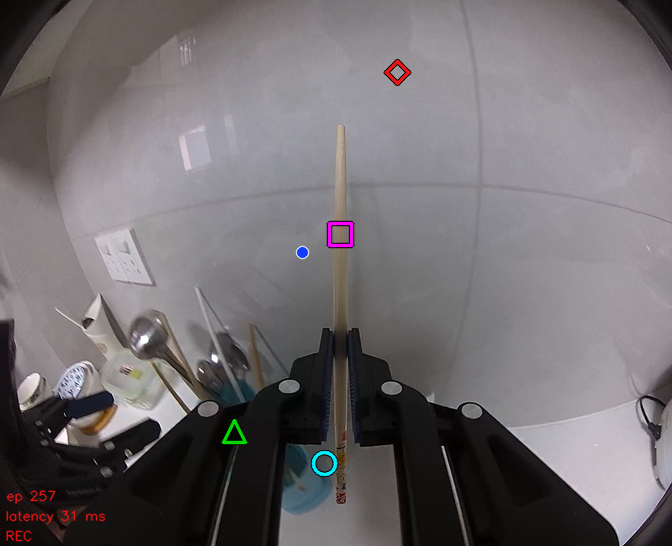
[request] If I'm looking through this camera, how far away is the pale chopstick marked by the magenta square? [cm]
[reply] ~12.4 centimetres
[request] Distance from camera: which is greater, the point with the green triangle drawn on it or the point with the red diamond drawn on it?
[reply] The point with the red diamond drawn on it
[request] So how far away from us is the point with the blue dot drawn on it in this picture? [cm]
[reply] ~20.6 centimetres
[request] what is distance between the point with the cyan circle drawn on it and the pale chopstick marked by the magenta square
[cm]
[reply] ~33.3 centimetres
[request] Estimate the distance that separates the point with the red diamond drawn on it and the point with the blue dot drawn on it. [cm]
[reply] ~15.1 centimetres
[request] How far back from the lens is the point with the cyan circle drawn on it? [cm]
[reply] ~29.4 centimetres
